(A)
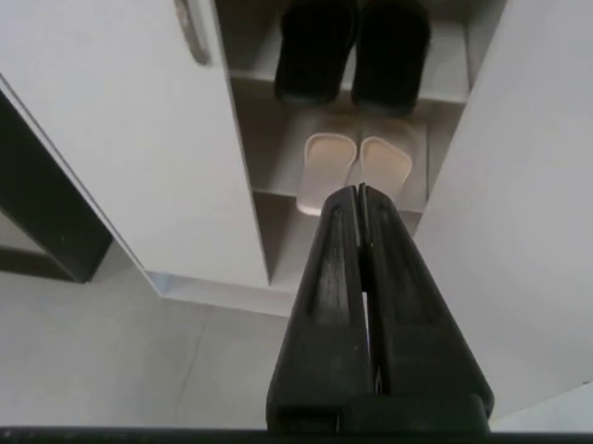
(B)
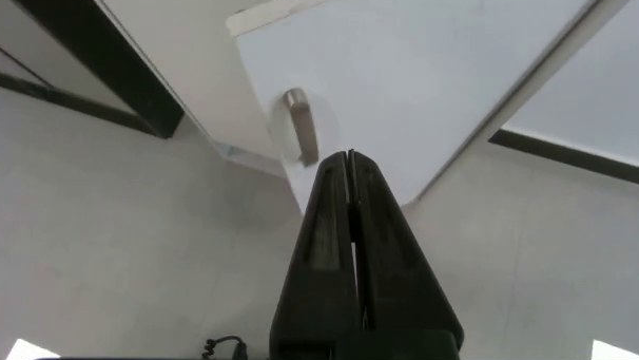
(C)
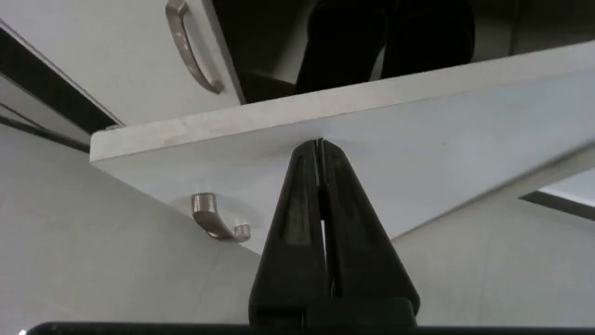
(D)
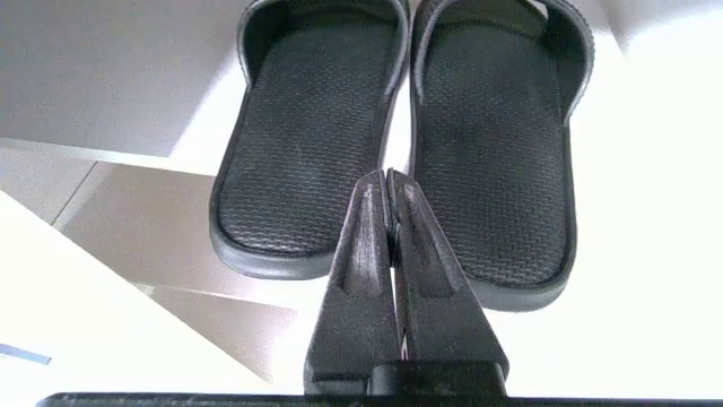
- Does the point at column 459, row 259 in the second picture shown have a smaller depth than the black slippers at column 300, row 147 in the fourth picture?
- no
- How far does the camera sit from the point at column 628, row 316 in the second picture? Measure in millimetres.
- 886 mm
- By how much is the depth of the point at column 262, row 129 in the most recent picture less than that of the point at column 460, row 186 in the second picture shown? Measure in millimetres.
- 808 mm
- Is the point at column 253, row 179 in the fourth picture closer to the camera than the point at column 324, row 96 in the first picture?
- yes
